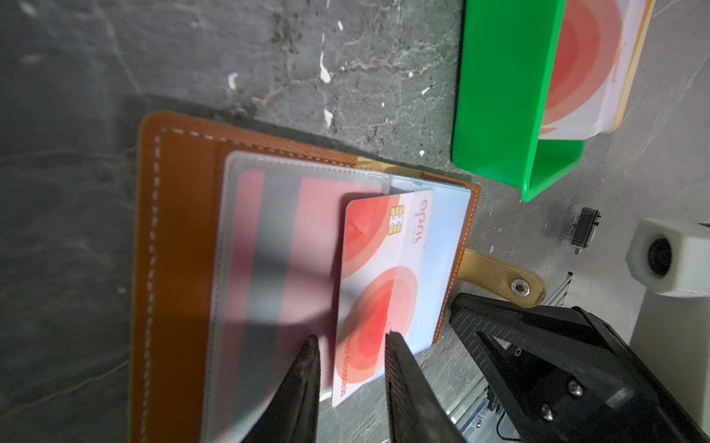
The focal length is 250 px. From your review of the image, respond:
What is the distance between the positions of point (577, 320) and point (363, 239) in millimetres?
161

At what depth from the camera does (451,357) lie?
21.3 centimetres

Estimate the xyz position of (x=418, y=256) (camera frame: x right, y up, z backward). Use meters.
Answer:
(0.032, -0.021, -0.122)

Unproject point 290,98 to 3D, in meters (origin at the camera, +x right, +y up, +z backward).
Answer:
(-0.019, 0.031, -0.075)

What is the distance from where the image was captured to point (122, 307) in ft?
0.201

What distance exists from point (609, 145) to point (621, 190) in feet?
0.292

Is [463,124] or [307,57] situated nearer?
[307,57]

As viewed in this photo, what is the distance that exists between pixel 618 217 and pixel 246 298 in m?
0.720

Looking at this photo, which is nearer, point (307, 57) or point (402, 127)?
point (307, 57)

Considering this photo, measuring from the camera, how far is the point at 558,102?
10.7cm

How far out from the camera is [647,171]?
47.5cm

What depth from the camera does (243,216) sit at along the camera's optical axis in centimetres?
6.9

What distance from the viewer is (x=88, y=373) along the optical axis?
0.198ft

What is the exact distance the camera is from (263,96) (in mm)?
70

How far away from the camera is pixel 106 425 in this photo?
6.5 cm

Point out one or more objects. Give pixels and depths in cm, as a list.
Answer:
- open tan-brown leather card holder (176, 268): 6.3 cm

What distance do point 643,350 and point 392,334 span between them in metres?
0.164

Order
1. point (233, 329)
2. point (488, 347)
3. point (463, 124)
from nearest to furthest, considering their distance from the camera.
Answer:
point (233, 329)
point (463, 124)
point (488, 347)
